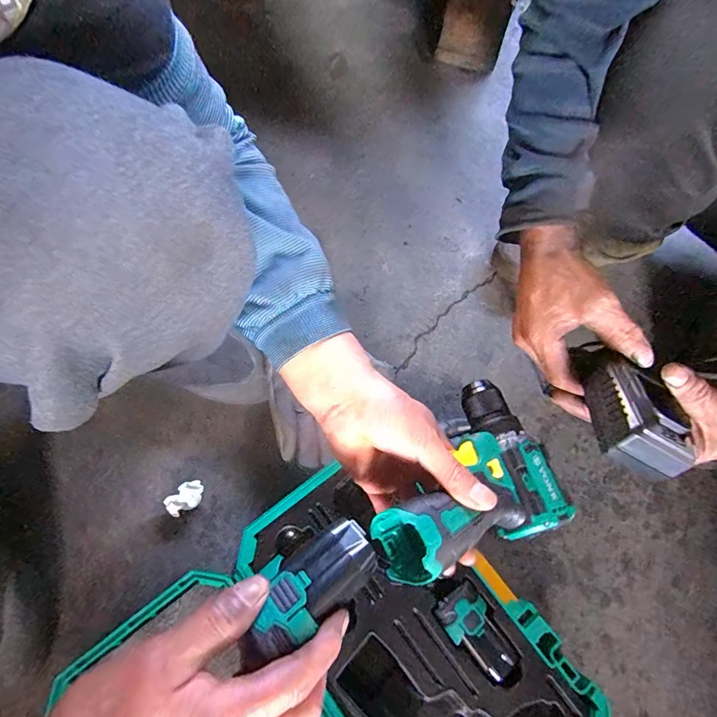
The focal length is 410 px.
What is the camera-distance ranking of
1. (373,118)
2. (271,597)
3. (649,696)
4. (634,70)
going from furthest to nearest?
1. (373,118)
2. (649,696)
3. (634,70)
4. (271,597)

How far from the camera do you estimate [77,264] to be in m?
0.144

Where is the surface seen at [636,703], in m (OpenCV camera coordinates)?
(0.313, 0.388, 0.465)

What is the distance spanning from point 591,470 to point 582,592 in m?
0.149

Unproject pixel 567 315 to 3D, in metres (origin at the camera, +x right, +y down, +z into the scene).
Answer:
(0.172, -0.036, 0.340)

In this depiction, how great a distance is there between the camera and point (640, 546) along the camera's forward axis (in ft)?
1.685

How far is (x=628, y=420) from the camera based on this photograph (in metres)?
0.295

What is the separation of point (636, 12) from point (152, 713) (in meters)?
0.501

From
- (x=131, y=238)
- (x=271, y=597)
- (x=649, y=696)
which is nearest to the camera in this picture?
(x=131, y=238)

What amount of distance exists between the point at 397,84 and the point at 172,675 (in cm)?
93.9

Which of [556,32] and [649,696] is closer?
[556,32]

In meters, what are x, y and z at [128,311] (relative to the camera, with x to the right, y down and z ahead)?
(-0.091, -0.019, 0.164)

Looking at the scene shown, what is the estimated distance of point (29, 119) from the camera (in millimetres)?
139

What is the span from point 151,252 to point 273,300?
6.31 inches

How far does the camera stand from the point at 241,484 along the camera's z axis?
1.741ft

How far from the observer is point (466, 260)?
2.123 ft

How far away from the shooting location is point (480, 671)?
16.60 inches

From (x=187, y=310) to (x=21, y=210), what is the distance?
6.6cm

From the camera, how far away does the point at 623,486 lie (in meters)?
0.540

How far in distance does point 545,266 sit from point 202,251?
29.0 cm

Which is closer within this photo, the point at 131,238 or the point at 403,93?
the point at 131,238

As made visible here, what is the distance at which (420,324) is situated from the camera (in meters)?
0.612
